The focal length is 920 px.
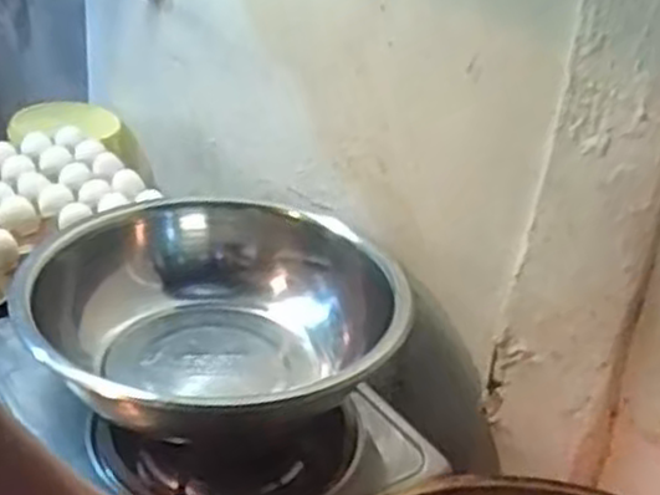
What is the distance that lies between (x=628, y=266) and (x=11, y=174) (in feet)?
2.30

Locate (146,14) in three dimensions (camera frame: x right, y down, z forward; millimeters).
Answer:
(-244, -307, 1218)

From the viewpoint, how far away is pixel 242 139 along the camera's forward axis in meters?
1.14

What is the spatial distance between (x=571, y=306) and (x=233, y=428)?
29.3 centimetres

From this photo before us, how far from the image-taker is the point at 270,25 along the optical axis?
3.434 feet

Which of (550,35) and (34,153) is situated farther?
(34,153)

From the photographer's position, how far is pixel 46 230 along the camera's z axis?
0.99m

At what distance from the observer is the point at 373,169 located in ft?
3.02

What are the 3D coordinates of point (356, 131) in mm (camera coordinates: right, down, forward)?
(25, -115, 923)

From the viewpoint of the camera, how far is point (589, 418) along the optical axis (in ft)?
2.43

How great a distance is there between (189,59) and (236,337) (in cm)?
44.7

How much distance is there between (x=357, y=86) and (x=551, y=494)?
43.8cm

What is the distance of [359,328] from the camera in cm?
84.7

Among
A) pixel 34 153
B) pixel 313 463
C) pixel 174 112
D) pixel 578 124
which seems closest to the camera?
pixel 578 124

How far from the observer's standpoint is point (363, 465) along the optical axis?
79.4 centimetres

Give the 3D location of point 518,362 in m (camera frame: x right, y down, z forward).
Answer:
(0.158, 0.097, 0.778)

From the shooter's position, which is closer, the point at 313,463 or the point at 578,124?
the point at 578,124

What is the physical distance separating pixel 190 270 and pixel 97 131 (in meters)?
0.46

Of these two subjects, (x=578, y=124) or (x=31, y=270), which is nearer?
(x=578, y=124)

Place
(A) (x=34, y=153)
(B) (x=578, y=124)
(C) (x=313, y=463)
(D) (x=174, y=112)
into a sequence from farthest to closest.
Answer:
(D) (x=174, y=112) → (A) (x=34, y=153) → (C) (x=313, y=463) → (B) (x=578, y=124)

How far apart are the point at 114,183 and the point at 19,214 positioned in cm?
12.1

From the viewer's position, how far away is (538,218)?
73.2cm

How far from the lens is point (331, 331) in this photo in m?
0.84
